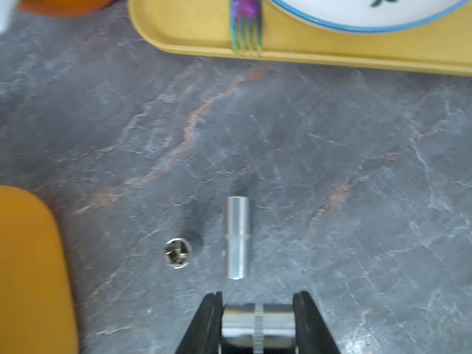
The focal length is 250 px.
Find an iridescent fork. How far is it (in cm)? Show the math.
Location: (244, 16)
Edges: (230, 14), (261, 14)
Apparent size = 261 - 230 = 31 px
True size ≈ 2.3 cm
Depth = focal length * true size / apparent size = 250 * 2.3 / 31 = 18.5 cm
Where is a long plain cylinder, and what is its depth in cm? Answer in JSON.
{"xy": [237, 203], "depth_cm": 16.0}
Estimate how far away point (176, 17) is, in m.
0.187
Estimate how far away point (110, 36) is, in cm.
19.3
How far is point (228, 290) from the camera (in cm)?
17.0
